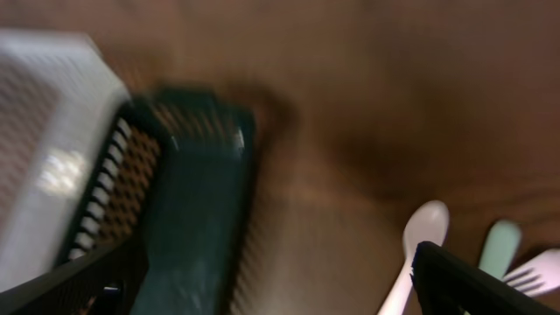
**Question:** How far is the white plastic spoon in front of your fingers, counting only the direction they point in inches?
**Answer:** 5.4

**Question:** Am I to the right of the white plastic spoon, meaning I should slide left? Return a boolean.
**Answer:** false

